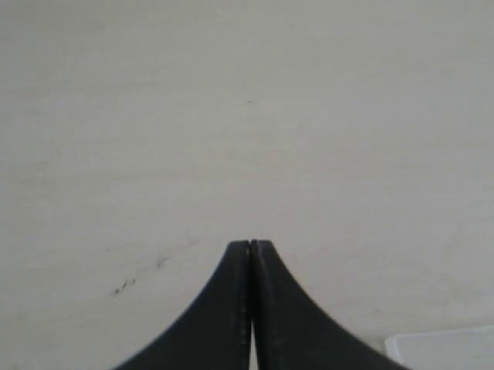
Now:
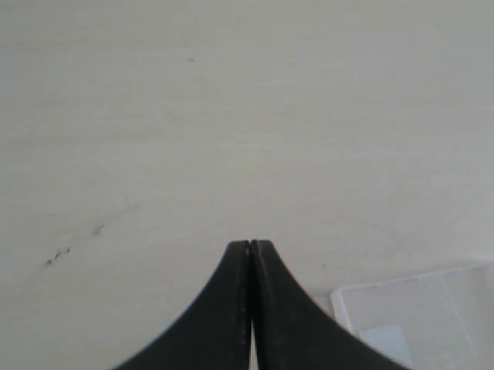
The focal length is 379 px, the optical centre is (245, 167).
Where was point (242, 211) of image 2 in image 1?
[295, 251]
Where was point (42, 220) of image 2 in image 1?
[111, 252]
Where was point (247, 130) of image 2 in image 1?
[300, 170]
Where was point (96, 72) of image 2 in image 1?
[162, 113]
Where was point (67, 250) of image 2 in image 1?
[132, 281]
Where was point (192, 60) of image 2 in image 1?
[249, 101]
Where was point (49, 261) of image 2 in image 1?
[117, 291]
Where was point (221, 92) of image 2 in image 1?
[276, 132]
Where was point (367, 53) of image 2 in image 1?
[421, 94]
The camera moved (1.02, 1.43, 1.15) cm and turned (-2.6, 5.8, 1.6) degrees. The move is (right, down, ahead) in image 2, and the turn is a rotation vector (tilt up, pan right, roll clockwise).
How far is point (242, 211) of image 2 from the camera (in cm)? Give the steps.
In image 1: (295, 251)
Lens distortion: small
With the camera's turn undone = (295, 251) rotated by (2.6, -5.8, -1.6) degrees = (258, 232)
Disparity in y = 232 − 211 = 21 px
Pixels from centre = 232 − 167 = 65 px
Depth = (focal length × move down − pixels from centre × move ahead) ÷ disparity = (379 × 1.43 − 65 × 1.15) ÷ 21 = (541.97 − 74.75) ÷ 21 = 467.22 ÷ 21 = 22.2 cm
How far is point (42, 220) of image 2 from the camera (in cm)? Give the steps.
In image 1: (111, 252)
Lens distortion: small
With the camera's turn undone = (111, 252) rotated by (2.6, -5.8, -1.6) degrees = (70, 242)
Disparity in x = 70 − 42 = 28 px
Pixels from centre = 70 − 245 = -175 px
Depth = (focal length × move right − pixels from centre × move ahead) ÷ disparity = (379 × 1.02 − (-175) × 1.15) ÷ 28 = (386.58 − (-201.25)) ÷ 28 = 587.83 ÷ 28 = 21.0 cm
